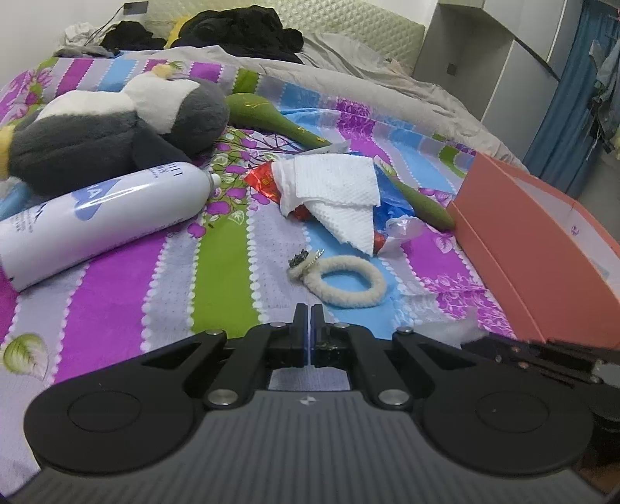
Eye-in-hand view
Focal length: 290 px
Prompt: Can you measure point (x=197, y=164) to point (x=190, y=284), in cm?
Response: 18.2 cm

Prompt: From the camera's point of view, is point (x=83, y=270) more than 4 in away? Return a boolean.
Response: true

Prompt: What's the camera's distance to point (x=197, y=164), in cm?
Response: 33.1 cm

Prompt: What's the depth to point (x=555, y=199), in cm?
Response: 39.6 cm

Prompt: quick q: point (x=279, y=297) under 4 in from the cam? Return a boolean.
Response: false

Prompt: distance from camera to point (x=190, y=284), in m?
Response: 0.210 m

